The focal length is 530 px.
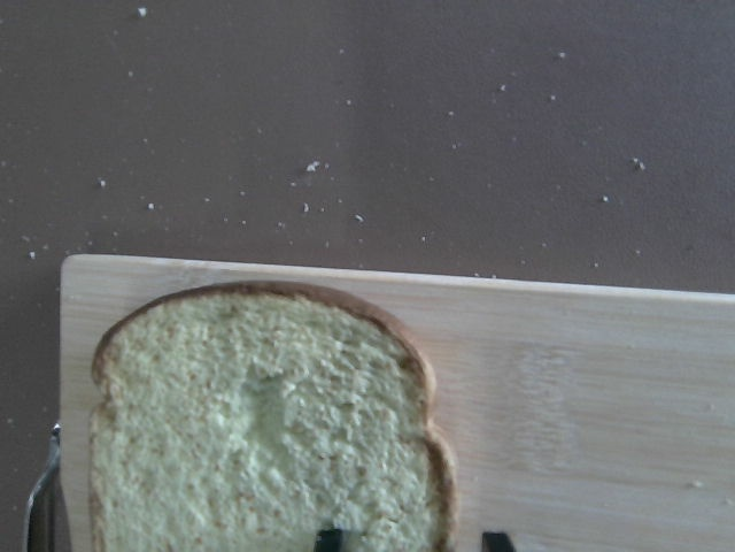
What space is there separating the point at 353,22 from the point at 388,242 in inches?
2.90

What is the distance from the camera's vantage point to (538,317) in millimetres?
155

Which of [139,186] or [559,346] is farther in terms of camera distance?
[139,186]

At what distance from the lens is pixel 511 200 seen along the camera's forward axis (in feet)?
0.56

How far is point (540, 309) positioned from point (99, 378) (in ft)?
0.44

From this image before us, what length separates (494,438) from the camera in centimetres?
16.0

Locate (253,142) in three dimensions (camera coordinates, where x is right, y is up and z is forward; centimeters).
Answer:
(-4.0, 4.6, 18.5)

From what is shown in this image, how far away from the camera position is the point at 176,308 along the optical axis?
15.7 cm

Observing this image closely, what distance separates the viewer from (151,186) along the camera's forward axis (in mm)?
194

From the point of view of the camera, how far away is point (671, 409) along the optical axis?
0.491 feet

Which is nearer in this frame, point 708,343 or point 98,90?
point 708,343

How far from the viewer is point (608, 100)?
0.16 metres

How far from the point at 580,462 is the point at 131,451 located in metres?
0.14

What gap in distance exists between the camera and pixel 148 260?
0.592ft

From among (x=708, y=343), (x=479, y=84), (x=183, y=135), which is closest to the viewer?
(x=708, y=343)

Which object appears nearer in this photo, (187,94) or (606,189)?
(606,189)

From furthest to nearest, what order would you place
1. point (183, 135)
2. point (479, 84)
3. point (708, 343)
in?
1. point (183, 135)
2. point (479, 84)
3. point (708, 343)

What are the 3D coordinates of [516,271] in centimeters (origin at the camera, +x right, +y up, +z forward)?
(4.7, 0.1, 17.1)

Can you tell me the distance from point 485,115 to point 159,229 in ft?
0.40

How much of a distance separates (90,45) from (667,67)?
0.646 feet

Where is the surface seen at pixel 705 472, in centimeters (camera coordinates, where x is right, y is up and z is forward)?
(9.5, -5.6, 14.9)

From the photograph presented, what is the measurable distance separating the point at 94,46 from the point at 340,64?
9.4 centimetres

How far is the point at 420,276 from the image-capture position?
0.544 ft
